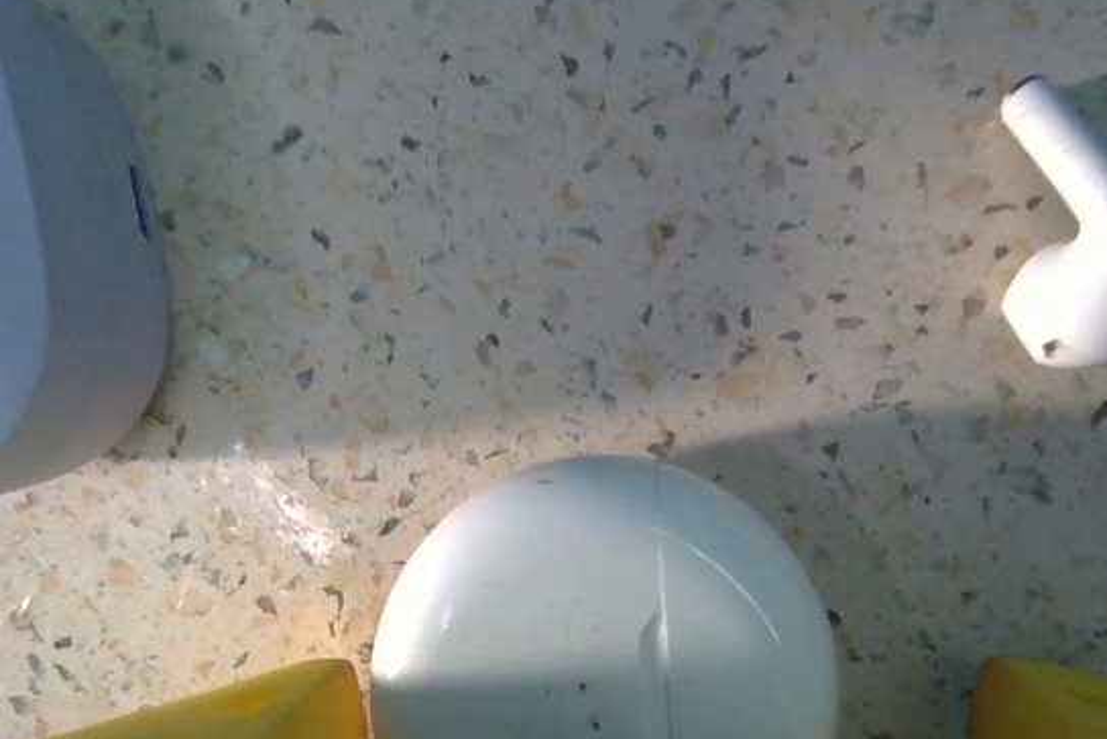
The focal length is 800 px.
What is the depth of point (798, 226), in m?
0.095
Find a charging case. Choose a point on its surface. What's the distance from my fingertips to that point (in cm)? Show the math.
Where the fingertips would meet: at (665, 701), depth: about 9.3 cm
Charging case: at (84, 275), depth: about 7.9 cm
Ahead = object depth - fingertip depth = 7.9 - 9.3 = -1.4 cm
Right of the fingertips: about -5.8 cm
Down from the fingertips: about -4.8 cm
Straight-line distance = sqrt(ahead^2 + right^2 + down^2) = sqrt((-1.4)^2 + (-5.8)^2 + (-4.8)^2) = 7.7 cm
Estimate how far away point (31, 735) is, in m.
0.100
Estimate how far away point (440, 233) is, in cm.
9.7
